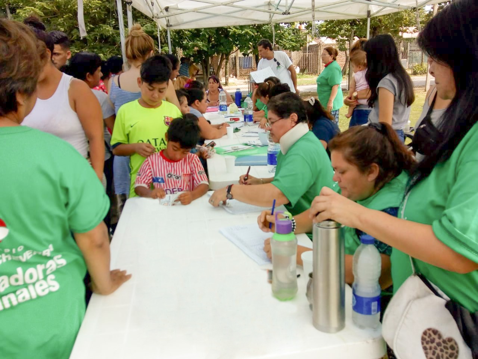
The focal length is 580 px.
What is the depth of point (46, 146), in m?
1.491
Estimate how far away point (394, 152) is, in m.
1.884
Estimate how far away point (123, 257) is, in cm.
195.2
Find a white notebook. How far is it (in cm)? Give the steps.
Position in the image: (248, 241)
Edge pixels: (224, 227), (270, 260)
Apparent size = sqrt((270 - 224)^2 + (260 - 227)^2) = 57 px
Actual size ≈ 20.0 cm
Depth = focal length * actual size / apparent size = 580 * 20.0 / 57 = 203.5 cm
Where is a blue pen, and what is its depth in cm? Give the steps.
Position in the image: (272, 213)
Edge pixels: (269, 229), (274, 199)
Apparent size = sqrt((274 - 269)^2 + (229 - 199)^2) = 30 px
Actual size ≈ 9.3 cm
Depth = focal length * actual size / apparent size = 580 * 9.3 / 30 = 179.8 cm
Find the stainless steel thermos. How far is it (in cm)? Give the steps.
Position in the image: (328, 278)
Edge pixels: (328, 220), (329, 332)
Apparent size = sqrt((329 - 328)^2 + (332 - 220)^2) = 112 px
Actual size ≈ 27.9 cm
Depth = focal length * actual size / apparent size = 580 * 27.9 / 112 = 144.5 cm
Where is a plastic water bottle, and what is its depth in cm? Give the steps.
Position in the image: (366, 284)
Edge pixels: (366, 327), (367, 234)
Apparent size = sqrt((367 - 366)^2 + (327 - 234)^2) = 93 px
Actual size ≈ 23.8 cm
Depth = focal length * actual size / apparent size = 580 * 23.8 / 93 = 148.4 cm
